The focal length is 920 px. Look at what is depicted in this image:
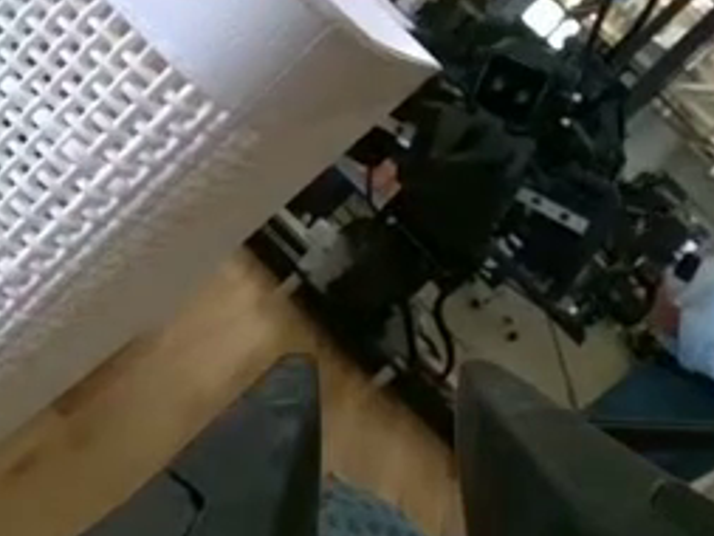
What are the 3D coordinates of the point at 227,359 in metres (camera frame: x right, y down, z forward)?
(-0.077, 0.054, 0.540)

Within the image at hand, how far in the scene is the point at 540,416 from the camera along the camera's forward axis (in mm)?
90

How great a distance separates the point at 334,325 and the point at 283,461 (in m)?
0.655

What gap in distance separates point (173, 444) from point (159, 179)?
11.50 inches

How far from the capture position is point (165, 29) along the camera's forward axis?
148 millimetres

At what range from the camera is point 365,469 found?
57.3 centimetres

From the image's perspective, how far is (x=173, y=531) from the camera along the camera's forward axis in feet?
0.212

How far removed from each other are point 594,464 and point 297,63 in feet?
0.328

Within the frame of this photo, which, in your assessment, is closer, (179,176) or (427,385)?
(179,176)

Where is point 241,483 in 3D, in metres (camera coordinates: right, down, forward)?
(-0.009, 0.017, 0.073)

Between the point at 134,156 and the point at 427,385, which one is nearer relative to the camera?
the point at 134,156

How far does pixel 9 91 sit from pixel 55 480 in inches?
9.17

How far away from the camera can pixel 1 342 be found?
177 mm

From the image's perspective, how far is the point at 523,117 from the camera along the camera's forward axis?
0.591 m

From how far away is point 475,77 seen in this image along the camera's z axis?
1.979 ft

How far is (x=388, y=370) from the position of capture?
741 mm

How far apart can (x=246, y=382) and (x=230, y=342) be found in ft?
0.111

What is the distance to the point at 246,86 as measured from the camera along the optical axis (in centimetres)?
15.6

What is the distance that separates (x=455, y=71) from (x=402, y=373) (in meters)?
0.270

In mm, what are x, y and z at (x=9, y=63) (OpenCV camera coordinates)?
(-60, -35, 153)
